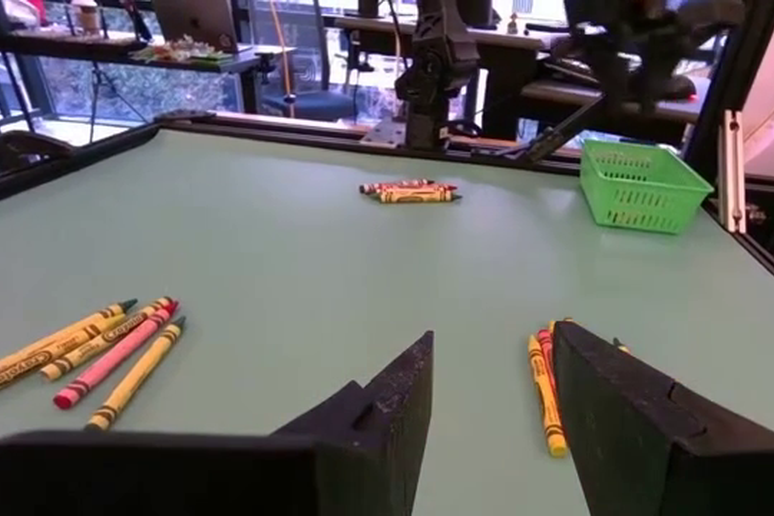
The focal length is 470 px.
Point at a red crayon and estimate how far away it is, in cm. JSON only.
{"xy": [106, 364], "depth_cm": 25.0}
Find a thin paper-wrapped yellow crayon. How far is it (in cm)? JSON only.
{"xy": [109, 410], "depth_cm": 22.2}
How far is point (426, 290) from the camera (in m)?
0.353
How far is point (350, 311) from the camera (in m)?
0.322
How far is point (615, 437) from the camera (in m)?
0.071
